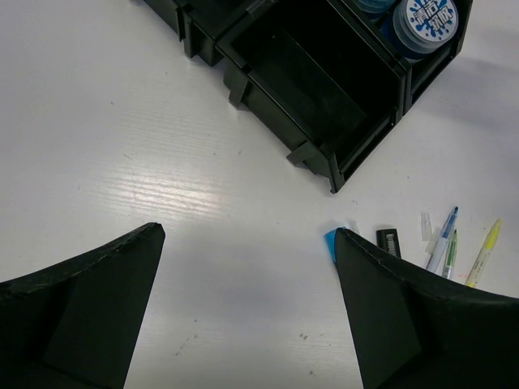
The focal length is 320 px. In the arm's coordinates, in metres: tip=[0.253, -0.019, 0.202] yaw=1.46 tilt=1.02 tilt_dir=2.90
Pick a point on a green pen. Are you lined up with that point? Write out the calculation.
Green pen: at (452, 245)
Where the gripper would land, going straight down: (217, 234)
Offset right in the image ≈ 0.287 m
Offset up in the image ≈ -0.011 m
Image right, in the arm's axes = (cos(yaw), sin(yaw)) = (cos(1.46), sin(1.46)) = (0.111, 0.994)
Image up, in the arm's axes = (-sin(yaw), cos(yaw)) = (-0.994, 0.111)
Move = offset right · image right + offset up · image up = 0.287 · (0.111, 0.994) + (-0.011) · (-0.994, 0.111) = (0.043, 0.284) m
Target = tip + move = (0.253, -0.019) + (0.043, 0.284) = (0.296, 0.265) m
Length of the move = √(0.043² + 0.284²) = 0.287 m
Lined up (within 0.02 m)? 0.287 ≥ 0.02, so no
